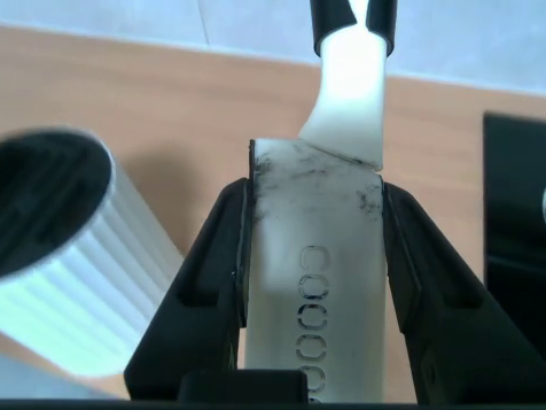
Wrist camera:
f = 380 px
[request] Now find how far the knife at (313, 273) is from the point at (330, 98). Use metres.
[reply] 0.060
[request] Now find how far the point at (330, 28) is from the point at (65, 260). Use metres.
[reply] 0.217
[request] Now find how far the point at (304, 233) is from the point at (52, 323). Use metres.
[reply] 0.243
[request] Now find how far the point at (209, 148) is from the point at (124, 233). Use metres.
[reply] 0.311
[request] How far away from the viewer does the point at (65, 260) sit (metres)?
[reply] 0.248
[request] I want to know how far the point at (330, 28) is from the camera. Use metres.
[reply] 0.133
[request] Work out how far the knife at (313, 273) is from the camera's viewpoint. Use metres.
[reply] 0.113
